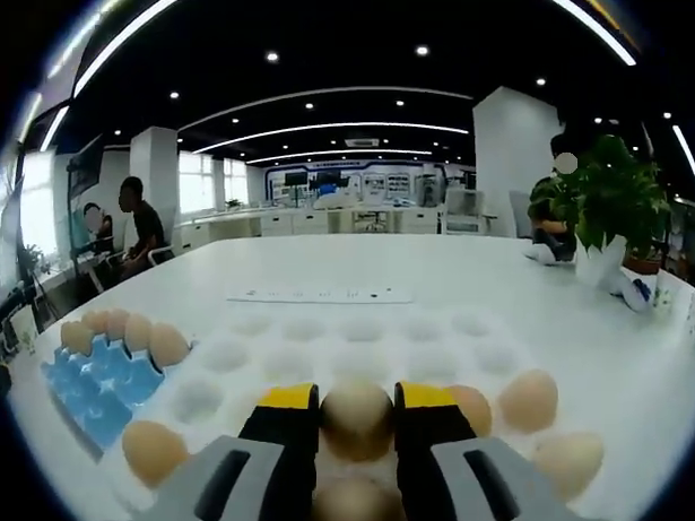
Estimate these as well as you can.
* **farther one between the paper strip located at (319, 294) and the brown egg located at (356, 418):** The paper strip
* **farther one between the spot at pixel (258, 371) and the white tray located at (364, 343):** The white tray located at (364, 343)
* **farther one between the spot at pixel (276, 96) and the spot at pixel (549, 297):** The spot at pixel (276, 96)
